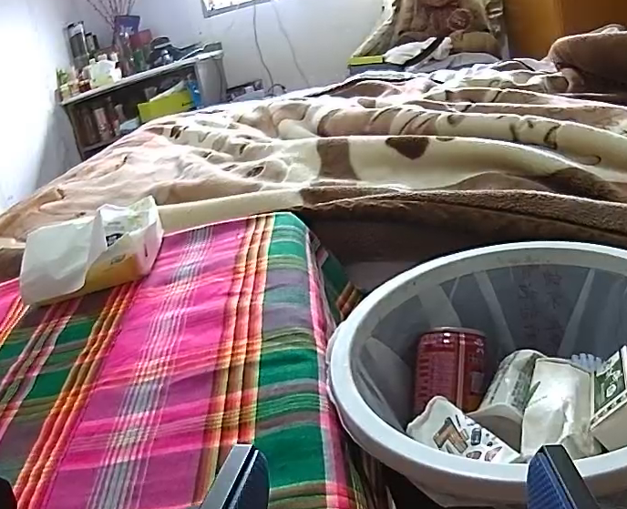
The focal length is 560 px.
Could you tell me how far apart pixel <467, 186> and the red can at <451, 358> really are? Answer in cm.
42.1 cm.
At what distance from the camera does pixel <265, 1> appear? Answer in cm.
268.2 cm.
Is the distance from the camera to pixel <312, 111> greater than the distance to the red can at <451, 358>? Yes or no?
Yes.
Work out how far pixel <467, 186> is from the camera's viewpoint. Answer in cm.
73.5 cm.
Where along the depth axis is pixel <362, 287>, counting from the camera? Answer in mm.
638 mm.
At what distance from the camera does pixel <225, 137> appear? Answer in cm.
130.7 cm.
